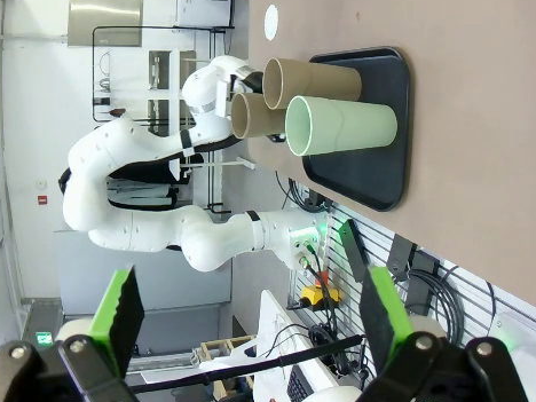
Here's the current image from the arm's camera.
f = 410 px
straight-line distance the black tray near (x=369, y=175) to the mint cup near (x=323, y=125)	0.19m.
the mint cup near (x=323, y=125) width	0.07m.
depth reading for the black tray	0.68m.
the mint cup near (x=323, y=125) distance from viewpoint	0.55m.
